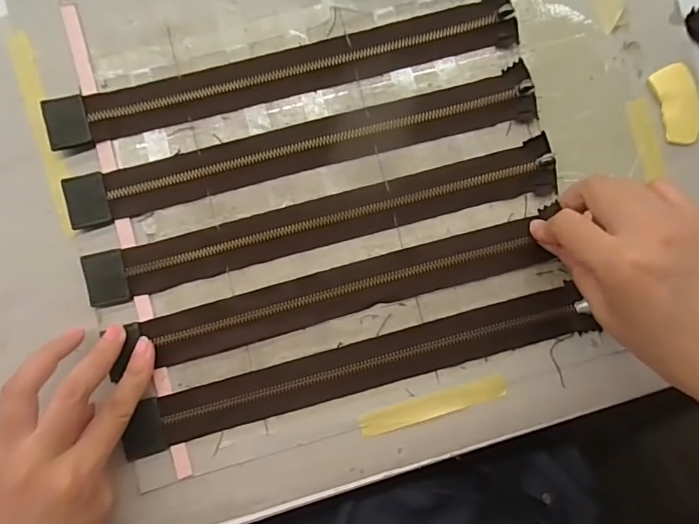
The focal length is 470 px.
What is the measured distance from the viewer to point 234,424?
0.314 metres

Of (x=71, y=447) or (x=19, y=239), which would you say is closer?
(x=71, y=447)

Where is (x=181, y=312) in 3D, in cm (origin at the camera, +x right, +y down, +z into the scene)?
(-11.2, 3.4, 31.6)

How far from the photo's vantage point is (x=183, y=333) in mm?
314

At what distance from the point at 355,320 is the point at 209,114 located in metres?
0.172

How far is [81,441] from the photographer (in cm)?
26.9

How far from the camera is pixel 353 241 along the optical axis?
321 mm

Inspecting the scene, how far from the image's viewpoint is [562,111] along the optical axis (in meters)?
0.324

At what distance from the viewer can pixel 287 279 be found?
1.049 ft

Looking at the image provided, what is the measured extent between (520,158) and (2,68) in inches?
13.80

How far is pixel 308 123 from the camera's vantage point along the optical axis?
32.2 centimetres

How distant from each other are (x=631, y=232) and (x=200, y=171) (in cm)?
26.3

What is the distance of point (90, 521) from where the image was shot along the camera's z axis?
27.2 cm

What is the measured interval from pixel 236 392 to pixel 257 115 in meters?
0.187

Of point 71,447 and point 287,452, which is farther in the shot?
point 287,452

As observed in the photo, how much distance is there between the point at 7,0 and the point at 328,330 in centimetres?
30.4

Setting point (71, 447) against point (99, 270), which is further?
point (99, 270)

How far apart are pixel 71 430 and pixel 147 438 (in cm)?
5.2

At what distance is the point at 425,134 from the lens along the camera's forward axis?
32.4 centimetres

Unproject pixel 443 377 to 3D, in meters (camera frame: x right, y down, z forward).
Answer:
(0.063, 0.078, 0.316)

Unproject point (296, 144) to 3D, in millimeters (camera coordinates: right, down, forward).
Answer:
(-36, -80, 323)
